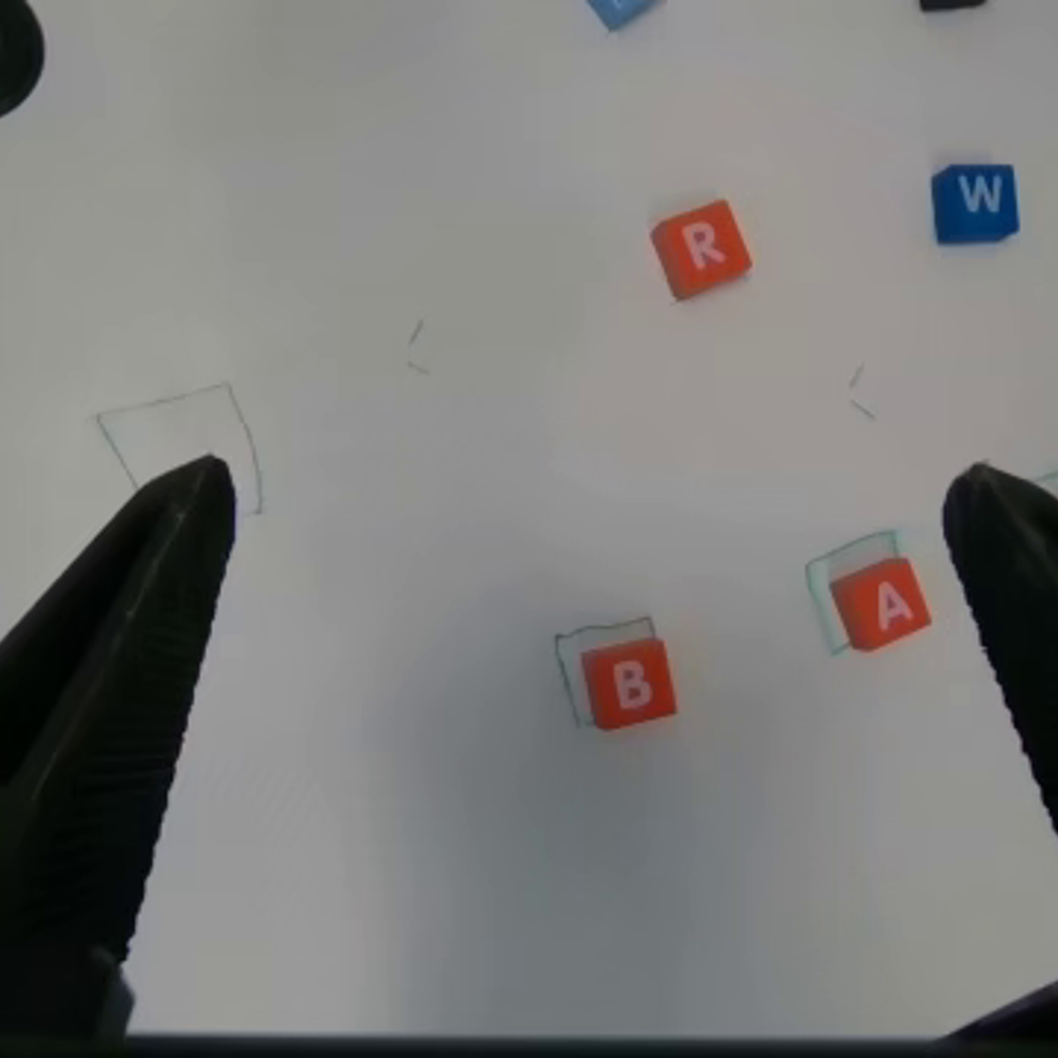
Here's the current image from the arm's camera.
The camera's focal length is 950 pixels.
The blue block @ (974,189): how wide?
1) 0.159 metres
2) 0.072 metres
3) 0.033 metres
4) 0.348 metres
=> 3) 0.033 metres
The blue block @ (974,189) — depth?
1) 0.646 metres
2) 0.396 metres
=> 2) 0.396 metres
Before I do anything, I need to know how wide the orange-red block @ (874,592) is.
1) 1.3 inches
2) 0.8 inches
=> 1) 1.3 inches
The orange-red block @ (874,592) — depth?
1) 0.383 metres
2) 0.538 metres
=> 1) 0.383 metres
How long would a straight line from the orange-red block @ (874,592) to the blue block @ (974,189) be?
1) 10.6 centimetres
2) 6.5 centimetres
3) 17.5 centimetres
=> 3) 17.5 centimetres
